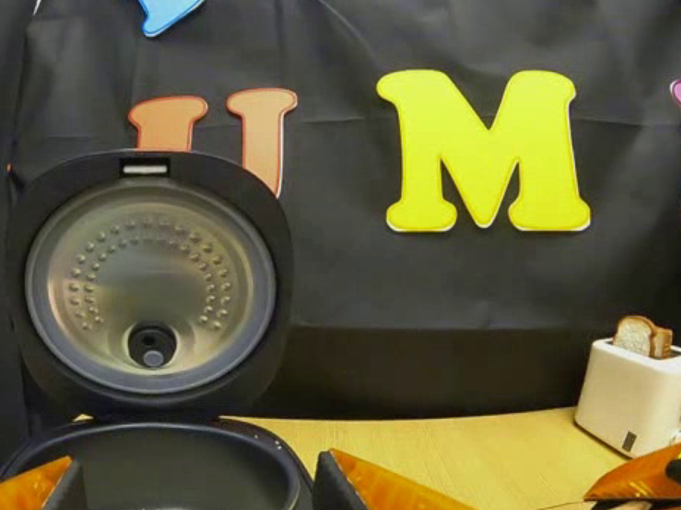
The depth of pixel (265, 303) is 13.7 inches.
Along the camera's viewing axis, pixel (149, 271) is 12.6 inches out.
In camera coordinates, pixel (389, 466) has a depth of 22.0 inches.
